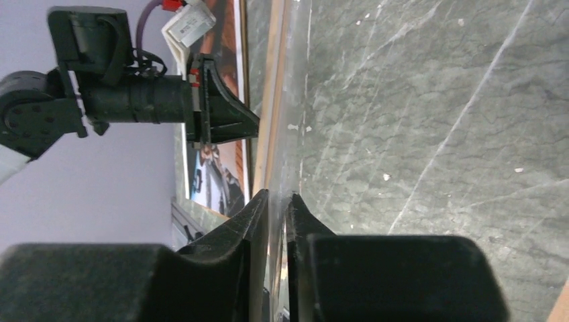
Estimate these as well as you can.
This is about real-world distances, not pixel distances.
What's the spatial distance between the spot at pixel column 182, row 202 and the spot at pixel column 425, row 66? 662 millimetres.
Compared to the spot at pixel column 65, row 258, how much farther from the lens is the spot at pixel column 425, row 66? 192 millimetres.
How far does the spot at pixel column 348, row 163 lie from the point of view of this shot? 295 millimetres.
